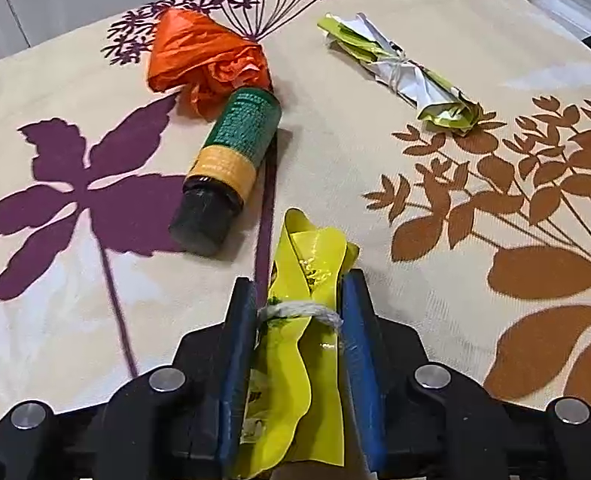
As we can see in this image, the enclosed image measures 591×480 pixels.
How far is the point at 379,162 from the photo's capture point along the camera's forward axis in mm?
175

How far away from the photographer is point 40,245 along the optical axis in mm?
170

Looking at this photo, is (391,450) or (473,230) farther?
(473,230)

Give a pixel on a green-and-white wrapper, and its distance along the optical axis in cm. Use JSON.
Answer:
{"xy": [405, 74], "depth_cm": 18.7}

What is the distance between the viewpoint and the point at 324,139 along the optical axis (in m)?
0.19

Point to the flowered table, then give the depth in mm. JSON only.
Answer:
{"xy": [555, 93], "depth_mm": 183}

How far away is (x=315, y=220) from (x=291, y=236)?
3.1 centimetres

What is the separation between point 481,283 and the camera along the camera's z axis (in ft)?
0.46

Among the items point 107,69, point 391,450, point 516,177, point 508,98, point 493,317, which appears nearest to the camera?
point 391,450

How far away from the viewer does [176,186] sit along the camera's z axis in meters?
0.18

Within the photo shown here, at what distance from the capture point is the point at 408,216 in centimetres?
15.8

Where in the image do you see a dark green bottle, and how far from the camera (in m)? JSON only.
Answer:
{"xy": [228, 161], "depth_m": 0.156}

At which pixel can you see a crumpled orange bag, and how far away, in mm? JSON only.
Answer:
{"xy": [205, 56], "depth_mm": 185}

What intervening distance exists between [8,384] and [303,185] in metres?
0.13

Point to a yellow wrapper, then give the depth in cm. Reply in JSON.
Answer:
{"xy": [307, 274], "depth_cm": 12.6}

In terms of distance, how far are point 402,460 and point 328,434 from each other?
3.0cm

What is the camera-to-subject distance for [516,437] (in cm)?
6.7

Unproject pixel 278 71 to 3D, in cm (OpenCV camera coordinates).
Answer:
(-0.8, -8.3, 21.8)

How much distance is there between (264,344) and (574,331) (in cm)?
9.5

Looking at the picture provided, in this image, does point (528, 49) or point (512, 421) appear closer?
point (512, 421)

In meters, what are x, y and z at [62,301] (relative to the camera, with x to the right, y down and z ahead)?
(-0.085, 0.025, 0.153)

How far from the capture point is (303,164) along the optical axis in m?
0.18
